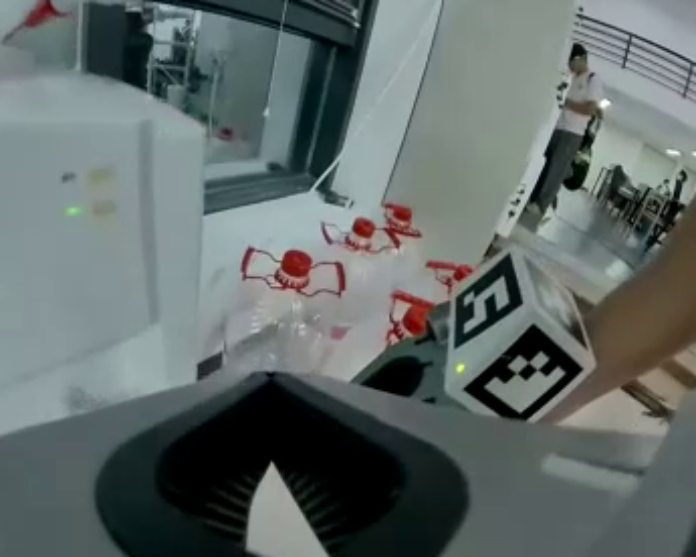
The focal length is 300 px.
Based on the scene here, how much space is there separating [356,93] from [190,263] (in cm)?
117.5

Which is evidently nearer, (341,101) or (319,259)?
(319,259)

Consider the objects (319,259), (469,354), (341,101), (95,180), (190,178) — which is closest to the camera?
(95,180)

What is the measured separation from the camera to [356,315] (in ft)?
2.409

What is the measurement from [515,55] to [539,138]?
26.1cm

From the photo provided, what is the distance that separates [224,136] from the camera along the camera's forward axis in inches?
39.10

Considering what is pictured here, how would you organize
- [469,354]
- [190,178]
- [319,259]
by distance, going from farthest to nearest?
[319,259] > [469,354] > [190,178]

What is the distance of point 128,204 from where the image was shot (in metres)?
0.092

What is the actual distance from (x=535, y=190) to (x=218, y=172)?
9.120ft

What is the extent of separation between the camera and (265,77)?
0.976 meters

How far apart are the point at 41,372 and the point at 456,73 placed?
45.39 inches

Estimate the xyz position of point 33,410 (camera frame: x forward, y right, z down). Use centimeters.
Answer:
(9.8, -14.9, 7.5)

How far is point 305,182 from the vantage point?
1254mm

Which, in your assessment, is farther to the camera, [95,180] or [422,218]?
[422,218]

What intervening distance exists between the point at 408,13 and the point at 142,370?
1.239 metres

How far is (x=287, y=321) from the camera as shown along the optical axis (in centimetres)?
66.5

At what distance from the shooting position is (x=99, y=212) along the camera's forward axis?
0.273 feet

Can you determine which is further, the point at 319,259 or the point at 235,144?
the point at 235,144

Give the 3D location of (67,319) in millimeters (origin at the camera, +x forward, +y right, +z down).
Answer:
(91, -109, 22)

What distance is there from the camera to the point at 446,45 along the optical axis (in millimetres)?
833

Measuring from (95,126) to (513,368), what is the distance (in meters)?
0.209

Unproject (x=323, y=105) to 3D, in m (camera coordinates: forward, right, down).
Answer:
(1.136, -0.077, -0.711)

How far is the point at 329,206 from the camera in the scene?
1212 mm
